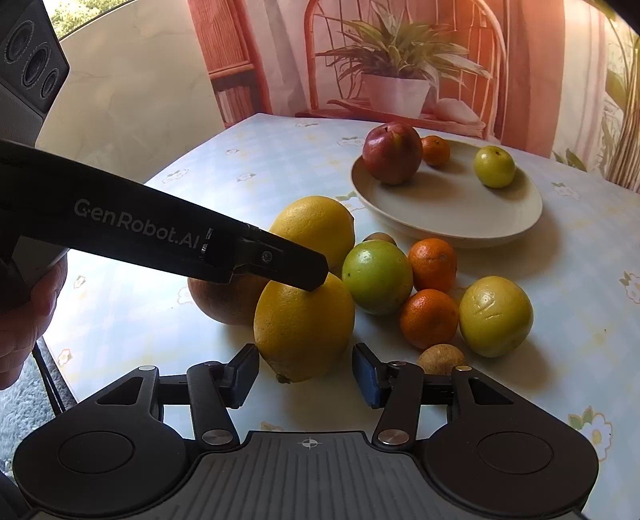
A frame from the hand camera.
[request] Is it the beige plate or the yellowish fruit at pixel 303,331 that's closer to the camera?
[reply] the yellowish fruit
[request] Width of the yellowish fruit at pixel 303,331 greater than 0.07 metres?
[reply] no
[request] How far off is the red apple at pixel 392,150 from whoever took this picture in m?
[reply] 0.257 metres
